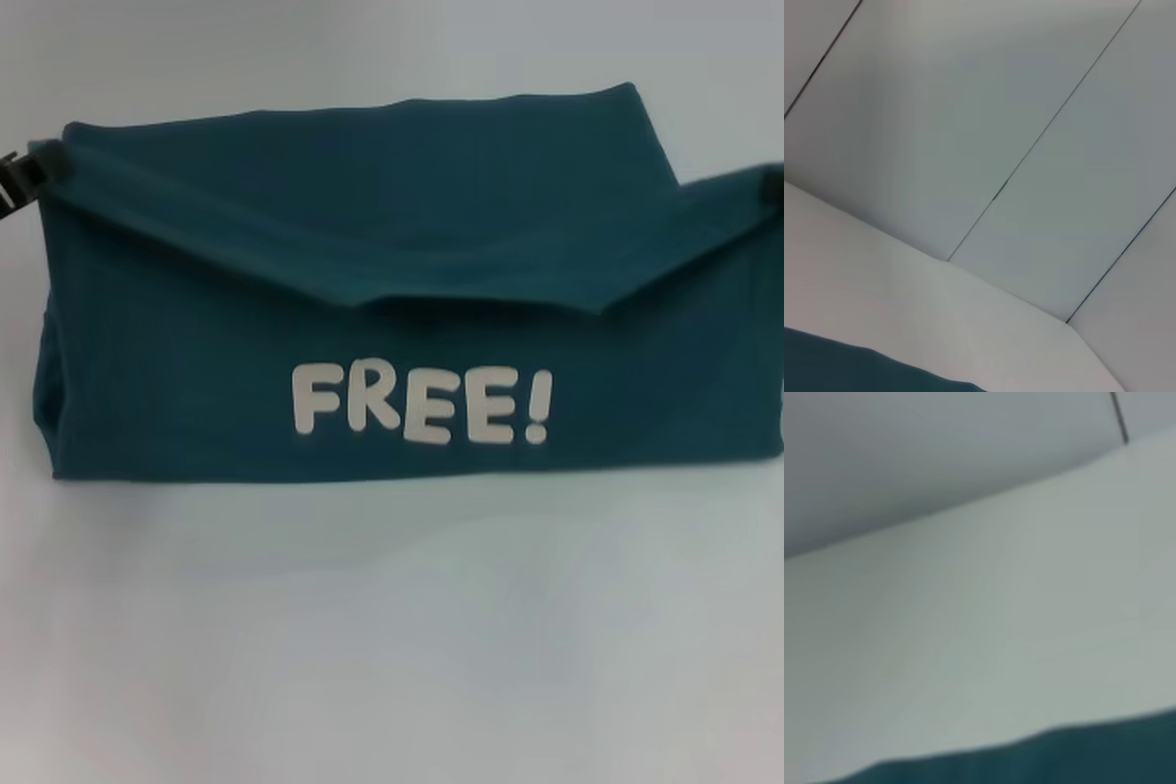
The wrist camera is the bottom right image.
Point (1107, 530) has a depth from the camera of 29.2 in.
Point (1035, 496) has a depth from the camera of 33.5 in.
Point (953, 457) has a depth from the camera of 34.8 in.
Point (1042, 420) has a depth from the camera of 33.6 in.
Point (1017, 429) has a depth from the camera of 33.9 in.
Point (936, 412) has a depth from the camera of 34.0 in.
